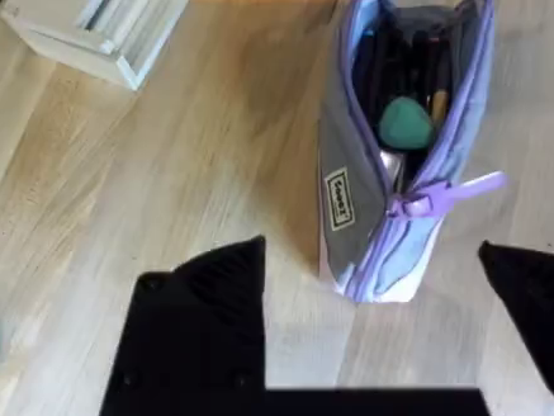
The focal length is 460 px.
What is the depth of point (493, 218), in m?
0.352
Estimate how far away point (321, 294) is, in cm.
35.1
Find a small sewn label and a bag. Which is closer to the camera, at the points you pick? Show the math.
Small sewn label: pixel (342, 217), depth ≈ 31.3 cm
Bag: pixel (379, 217), depth ≈ 28.2 cm
Compare the depths: 28.2 < 31.3
Closer to the camera: bag
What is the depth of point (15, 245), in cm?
38.8
